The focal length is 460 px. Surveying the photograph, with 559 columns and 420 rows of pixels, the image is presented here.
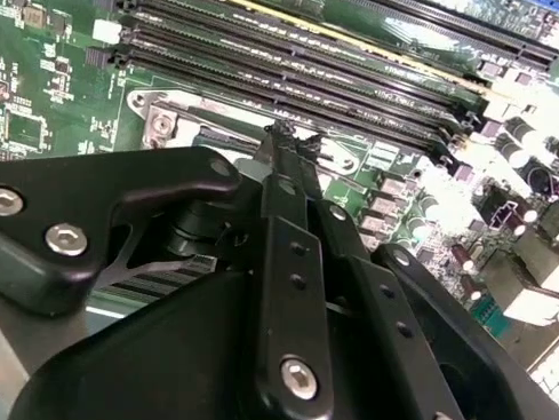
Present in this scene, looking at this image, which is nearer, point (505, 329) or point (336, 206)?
point (336, 206)

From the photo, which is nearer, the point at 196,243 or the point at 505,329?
the point at 196,243

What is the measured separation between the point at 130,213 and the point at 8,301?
0.028m

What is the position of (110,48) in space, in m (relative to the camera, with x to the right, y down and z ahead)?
(-0.061, -0.058, 0.157)

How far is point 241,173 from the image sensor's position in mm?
124

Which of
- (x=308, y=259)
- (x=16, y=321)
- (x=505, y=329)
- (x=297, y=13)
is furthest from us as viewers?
(x=505, y=329)

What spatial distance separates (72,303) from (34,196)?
0.064 ft

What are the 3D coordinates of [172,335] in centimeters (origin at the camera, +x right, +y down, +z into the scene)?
(-1.6, 1.9, 6.9)

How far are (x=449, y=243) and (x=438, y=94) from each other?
0.081 m

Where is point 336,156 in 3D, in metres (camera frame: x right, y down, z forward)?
(0.025, -0.024, 0.199)

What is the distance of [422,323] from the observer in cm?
10.7

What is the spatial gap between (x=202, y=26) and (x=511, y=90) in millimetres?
126

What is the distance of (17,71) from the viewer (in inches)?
6.86

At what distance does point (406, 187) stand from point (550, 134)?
0.208 feet

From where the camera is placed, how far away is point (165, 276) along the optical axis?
233mm

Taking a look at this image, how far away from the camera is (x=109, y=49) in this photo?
0.515 ft

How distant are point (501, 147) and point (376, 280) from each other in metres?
0.138

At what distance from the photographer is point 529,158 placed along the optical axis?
0.672ft

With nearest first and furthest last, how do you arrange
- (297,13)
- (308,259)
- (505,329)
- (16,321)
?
(16,321) < (308,259) < (297,13) < (505,329)

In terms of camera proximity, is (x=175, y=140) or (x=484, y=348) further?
(x=175, y=140)

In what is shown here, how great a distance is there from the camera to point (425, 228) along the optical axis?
0.215m

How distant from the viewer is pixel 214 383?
0.214ft

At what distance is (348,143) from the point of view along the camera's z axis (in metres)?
0.197
